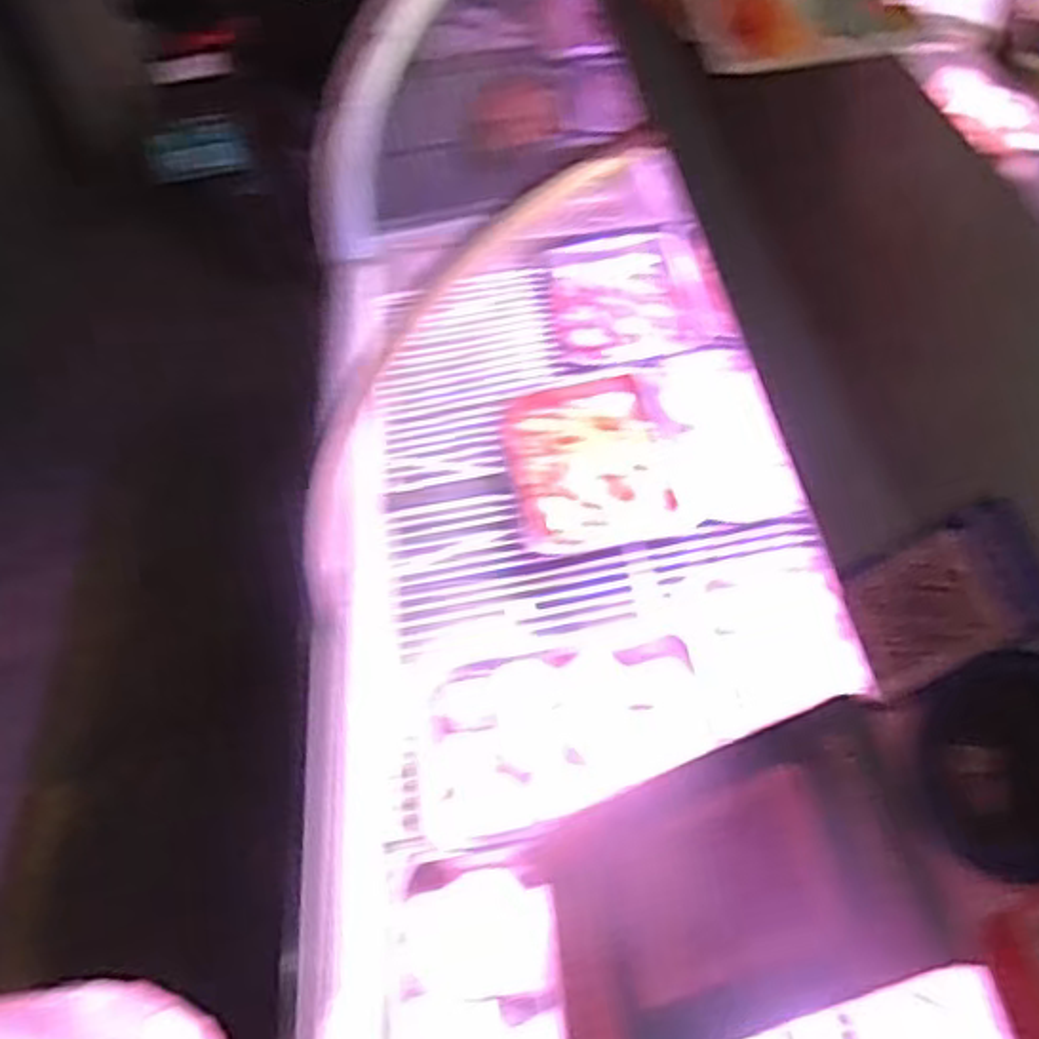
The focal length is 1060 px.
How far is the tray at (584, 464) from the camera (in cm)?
136.3
